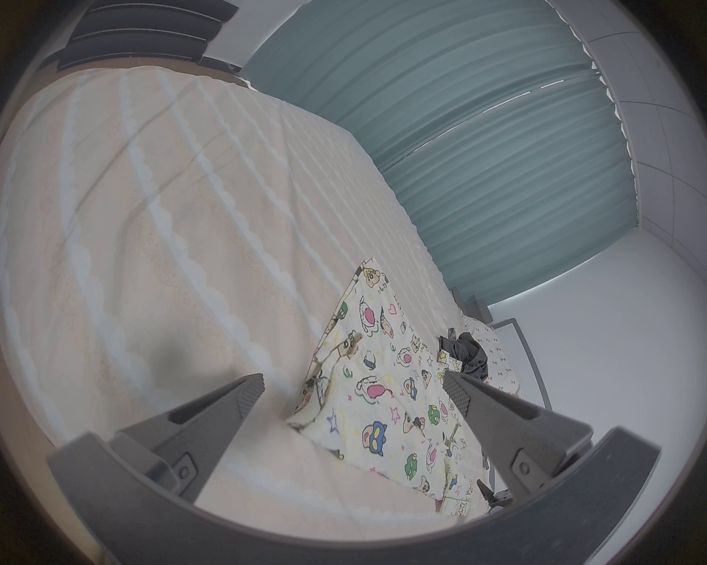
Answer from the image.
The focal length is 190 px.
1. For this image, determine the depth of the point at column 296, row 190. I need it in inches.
11.7 in or so.
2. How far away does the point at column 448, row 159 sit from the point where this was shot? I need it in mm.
Close to 1161 mm.
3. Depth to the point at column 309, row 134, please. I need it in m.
That's 0.466 m.
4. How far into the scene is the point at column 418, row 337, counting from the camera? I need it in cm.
44.5 cm or so.
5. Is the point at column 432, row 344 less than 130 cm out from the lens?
Yep
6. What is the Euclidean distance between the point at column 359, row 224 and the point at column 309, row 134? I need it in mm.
I'd say 327 mm.
